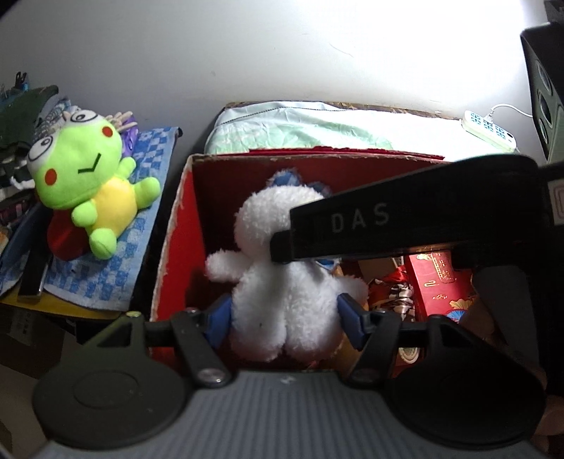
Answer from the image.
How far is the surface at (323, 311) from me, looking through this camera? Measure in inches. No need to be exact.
around 5 inches
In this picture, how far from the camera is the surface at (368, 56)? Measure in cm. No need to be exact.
around 47 centimetres
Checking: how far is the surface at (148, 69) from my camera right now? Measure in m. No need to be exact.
around 0.44 metres
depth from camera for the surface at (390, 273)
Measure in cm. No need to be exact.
around 23 centimetres
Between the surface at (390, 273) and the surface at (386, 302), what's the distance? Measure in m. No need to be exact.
around 0.03 metres
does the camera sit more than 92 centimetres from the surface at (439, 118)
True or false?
false
